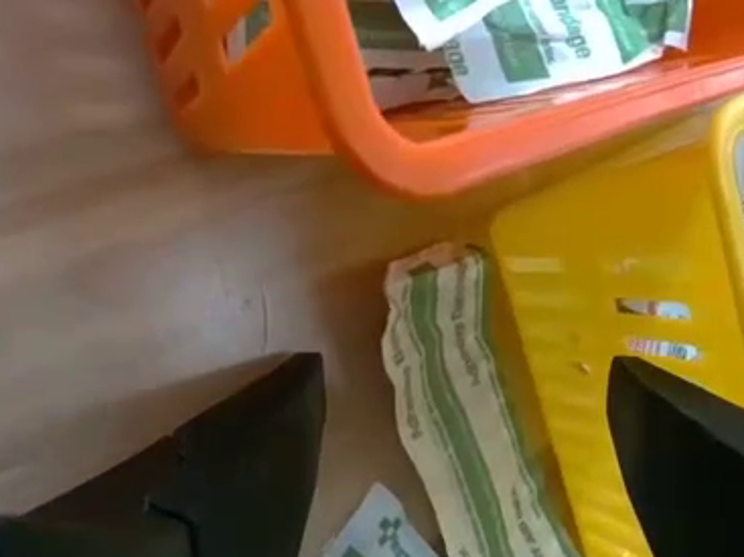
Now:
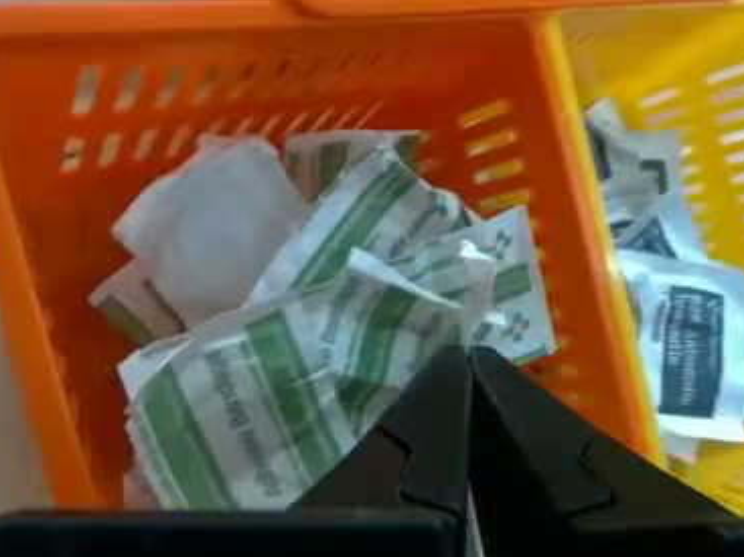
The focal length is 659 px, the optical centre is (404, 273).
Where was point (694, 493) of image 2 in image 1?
on the gripper
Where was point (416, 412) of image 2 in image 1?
on the gripper
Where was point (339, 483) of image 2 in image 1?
on the gripper
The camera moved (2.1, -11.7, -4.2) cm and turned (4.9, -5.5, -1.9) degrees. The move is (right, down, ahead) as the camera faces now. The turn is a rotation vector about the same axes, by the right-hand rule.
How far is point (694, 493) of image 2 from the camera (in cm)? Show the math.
In image 1: it moves with the camera, so can't triangulate
Depth by eye: about 6.0 cm
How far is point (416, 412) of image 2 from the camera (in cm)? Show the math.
In image 1: it moves with the camera, so can't triangulate
Depth by eye: about 8.0 cm
